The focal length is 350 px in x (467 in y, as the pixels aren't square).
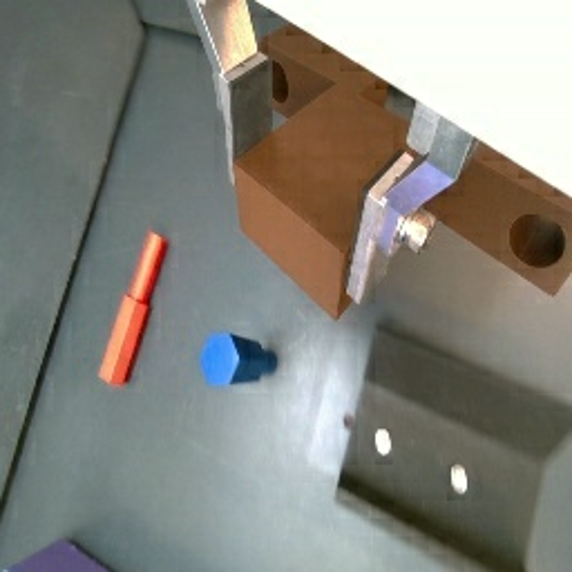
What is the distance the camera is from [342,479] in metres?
0.232

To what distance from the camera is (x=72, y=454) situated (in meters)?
0.308

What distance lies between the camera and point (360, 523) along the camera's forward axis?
250mm

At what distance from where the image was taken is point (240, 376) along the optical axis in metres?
0.192

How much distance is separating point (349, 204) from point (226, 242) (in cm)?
17.4

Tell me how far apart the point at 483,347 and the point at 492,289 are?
0.032 m

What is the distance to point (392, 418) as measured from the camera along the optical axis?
24.8 centimetres

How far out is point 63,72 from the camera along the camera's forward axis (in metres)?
0.309

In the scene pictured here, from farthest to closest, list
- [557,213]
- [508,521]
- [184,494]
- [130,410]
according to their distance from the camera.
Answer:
[130,410], [184,494], [508,521], [557,213]

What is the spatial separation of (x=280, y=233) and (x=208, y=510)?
19.9cm

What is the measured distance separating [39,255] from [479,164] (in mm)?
343

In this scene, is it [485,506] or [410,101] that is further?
[410,101]

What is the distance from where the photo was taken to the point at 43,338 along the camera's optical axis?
0.318 meters

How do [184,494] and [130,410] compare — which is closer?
[184,494]

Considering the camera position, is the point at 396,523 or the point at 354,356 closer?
the point at 396,523

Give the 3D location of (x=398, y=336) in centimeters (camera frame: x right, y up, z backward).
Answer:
(8.9, -2.7, -26.1)

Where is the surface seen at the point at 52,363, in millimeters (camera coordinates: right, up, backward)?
(-213, -53, -326)

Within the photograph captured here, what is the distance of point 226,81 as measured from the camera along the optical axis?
0.469ft

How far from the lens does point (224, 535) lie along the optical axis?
27.0 cm

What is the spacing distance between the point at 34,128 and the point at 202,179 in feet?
0.482

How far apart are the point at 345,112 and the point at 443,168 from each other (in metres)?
0.089

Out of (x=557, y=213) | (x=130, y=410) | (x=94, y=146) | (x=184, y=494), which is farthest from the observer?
(x=94, y=146)

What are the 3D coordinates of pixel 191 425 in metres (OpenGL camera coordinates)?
(-0.073, -0.085, -0.288)
